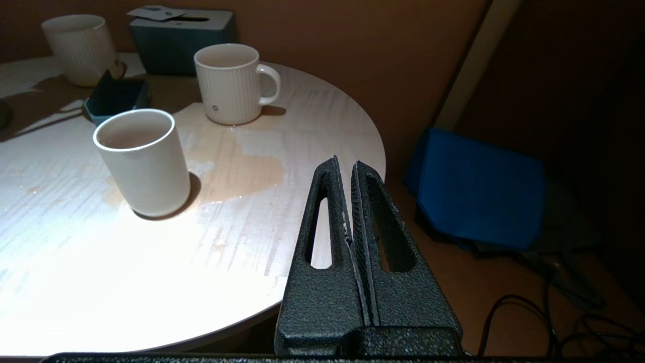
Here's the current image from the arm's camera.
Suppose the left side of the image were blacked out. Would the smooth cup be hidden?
Yes
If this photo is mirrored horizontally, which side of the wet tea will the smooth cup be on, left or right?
Right
